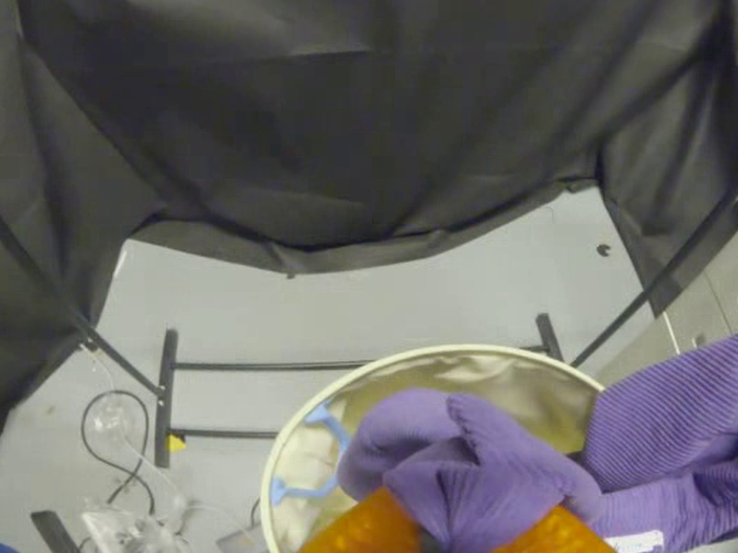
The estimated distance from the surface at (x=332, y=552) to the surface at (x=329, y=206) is 90.1 centimetres.
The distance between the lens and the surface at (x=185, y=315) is 90.4 centimetres.
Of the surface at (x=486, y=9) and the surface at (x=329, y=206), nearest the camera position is the surface at (x=486, y=9).
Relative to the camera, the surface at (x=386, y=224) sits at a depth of 102.0 centimetres.
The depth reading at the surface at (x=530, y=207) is 112.2 centimetres.
